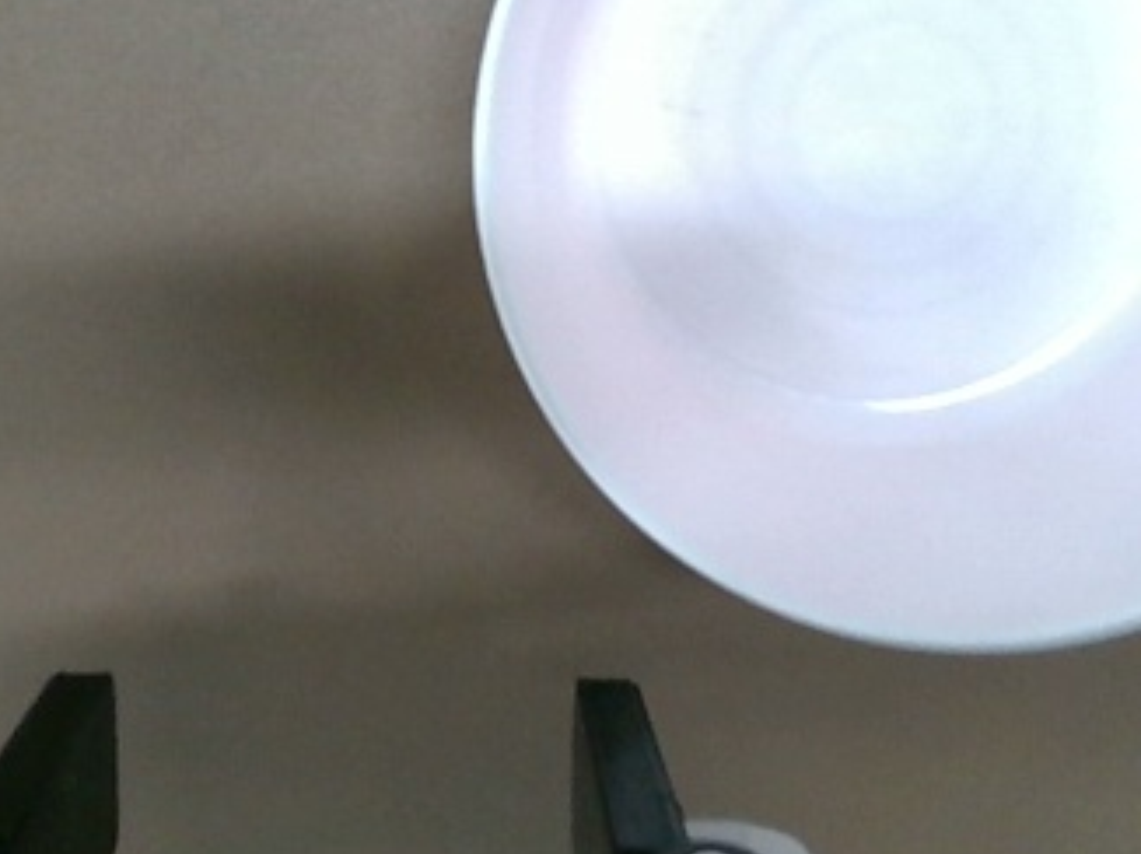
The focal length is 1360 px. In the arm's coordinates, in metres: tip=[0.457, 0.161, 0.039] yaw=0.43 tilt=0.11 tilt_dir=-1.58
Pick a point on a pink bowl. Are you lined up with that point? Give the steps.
Pink bowl: pixel (1006, 113)
Where the gripper would land: (373, 587)
Gap right in the image ~ 0.090 m
Gap up in the image ~ 0.072 m
Image right, in the arm's axes = (cos(yaw), sin(yaw)) = (cos(0.43), sin(0.43)) = (0.909, 0.417)
Image up, in the arm's axes = (-sin(yaw), cos(yaw)) = (-0.417, 0.909)
Move = gap right * image right + gap up * image up = 0.090 * (0.909, 0.417) + 0.072 * (-0.417, 0.909) = (0.052, 0.103) m
Goal = tip + move = (0.457, 0.161) + (0.052, 0.103) = (0.509, 0.264) m
Distance to move = sqrt(0.052**2 + 0.103**2) = 0.115 m
Lined up (within 0.02 m)? 0.115 >= 0.02, so no
